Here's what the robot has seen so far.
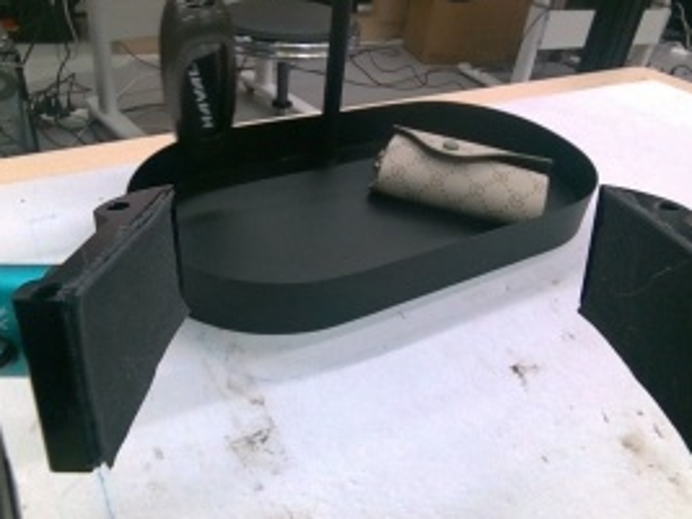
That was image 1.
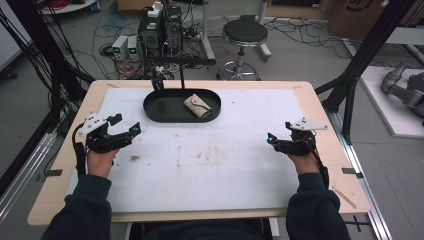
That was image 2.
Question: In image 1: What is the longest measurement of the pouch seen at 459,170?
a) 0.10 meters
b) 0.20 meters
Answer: a

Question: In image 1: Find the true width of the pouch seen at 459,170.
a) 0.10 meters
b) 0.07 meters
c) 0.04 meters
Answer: c

